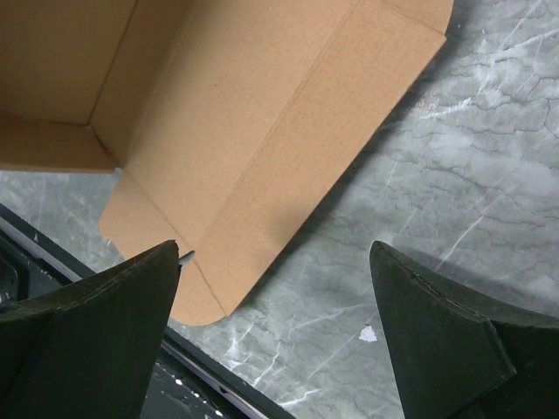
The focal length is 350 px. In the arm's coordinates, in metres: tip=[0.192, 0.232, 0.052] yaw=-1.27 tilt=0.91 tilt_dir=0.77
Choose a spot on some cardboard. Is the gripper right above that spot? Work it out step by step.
Cardboard: at (233, 108)
Where the gripper would land: (317, 235)
Gap right in the image ≈ -0.052 m
Gap up in the image ≈ 0.072 m
Image right, in the arm's axes = (cos(yaw), sin(yaw)) = (cos(-1.27), sin(-1.27)) = (0.296, -0.955)
Image up, in the arm's axes = (-sin(yaw), cos(yaw)) = (0.955, 0.296)
Move = gap right · image right + gap up · image up = -0.052 · (0.296, -0.955) + 0.072 · (0.955, 0.296) = (0.053, 0.071) m
New position = tip + move = (0.192, 0.232) + (0.053, 0.071) = (0.245, 0.303) m
Distance to move = √(0.053² + 0.071²) = 0.089 m
Lined up (within 0.02 m)? 0.089 ≥ 0.02, so no
